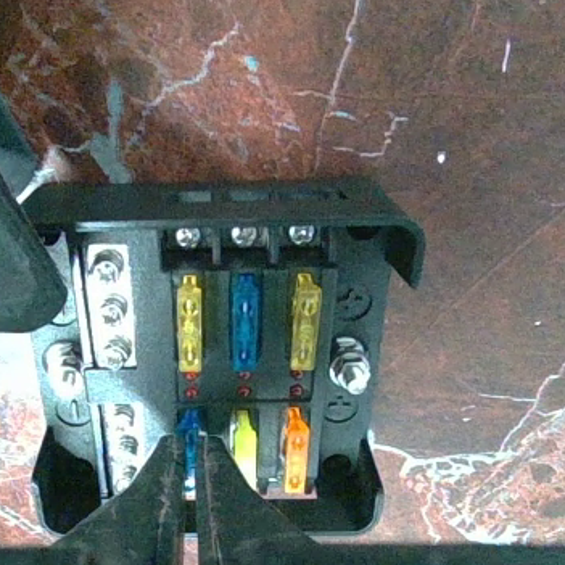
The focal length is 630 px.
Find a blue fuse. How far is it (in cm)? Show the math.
Location: (247, 306)
Opposite edges: (245, 274), (245, 371)
Size in the image = 371 - 274 = 97 px
True size: about 2.2 cm
Depth = focal length * true size / size in the image = 630 * 2.2 / 97 = 14.3 cm
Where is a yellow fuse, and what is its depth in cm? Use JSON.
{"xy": [308, 295], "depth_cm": 13.2}
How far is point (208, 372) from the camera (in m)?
0.147
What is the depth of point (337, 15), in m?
0.132
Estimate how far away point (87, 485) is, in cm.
17.2
